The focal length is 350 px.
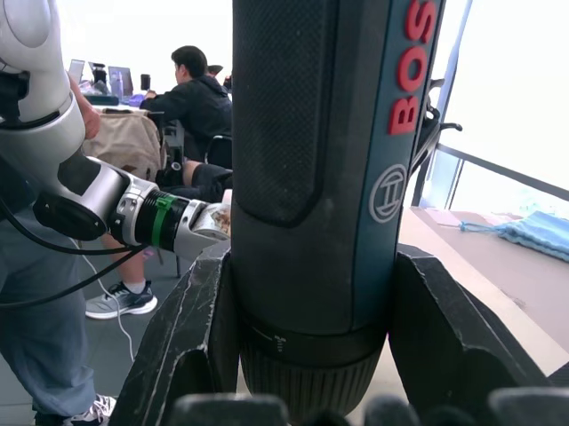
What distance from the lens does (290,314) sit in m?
0.073

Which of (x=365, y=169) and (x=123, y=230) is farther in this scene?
(x=123, y=230)

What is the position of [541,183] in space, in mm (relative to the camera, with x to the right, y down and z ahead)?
(758, -80, 1024)

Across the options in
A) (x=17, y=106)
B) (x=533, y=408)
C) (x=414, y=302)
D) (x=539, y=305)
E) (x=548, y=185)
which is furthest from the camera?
(x=548, y=185)

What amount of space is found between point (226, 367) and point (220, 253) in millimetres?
26

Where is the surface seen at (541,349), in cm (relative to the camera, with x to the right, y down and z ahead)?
(26.9, 14.6, 36.3)

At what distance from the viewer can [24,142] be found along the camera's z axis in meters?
0.265

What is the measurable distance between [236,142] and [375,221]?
0.102 feet

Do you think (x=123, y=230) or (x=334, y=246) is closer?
(x=334, y=246)

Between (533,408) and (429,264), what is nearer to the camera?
(533,408)

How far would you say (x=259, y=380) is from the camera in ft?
0.283

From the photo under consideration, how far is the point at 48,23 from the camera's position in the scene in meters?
0.227

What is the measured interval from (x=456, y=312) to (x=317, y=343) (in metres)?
0.028

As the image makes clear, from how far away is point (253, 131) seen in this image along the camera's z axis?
6.4 centimetres

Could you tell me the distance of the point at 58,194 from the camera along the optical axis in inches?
11.96

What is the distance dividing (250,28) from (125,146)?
4.285 ft

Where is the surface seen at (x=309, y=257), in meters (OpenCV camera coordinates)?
(0.005, 0.009, 0.066)

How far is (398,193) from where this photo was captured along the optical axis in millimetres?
67

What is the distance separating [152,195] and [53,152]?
0.296 ft

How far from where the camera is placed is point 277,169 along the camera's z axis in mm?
63

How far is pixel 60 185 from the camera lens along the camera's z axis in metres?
0.303

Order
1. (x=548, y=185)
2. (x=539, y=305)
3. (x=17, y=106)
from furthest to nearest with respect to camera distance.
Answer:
(x=548, y=185) > (x=539, y=305) > (x=17, y=106)

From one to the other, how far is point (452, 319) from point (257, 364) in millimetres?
46
